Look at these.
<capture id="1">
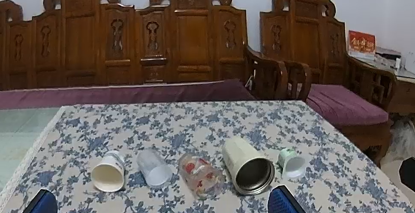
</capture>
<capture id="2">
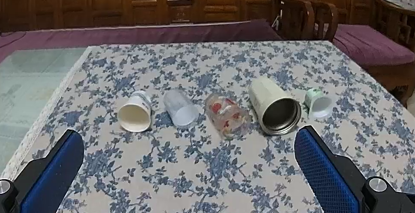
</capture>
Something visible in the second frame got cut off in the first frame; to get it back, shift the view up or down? down
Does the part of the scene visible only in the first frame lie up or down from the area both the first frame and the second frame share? up
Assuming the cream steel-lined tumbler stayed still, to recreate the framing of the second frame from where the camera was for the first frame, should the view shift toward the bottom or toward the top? toward the bottom
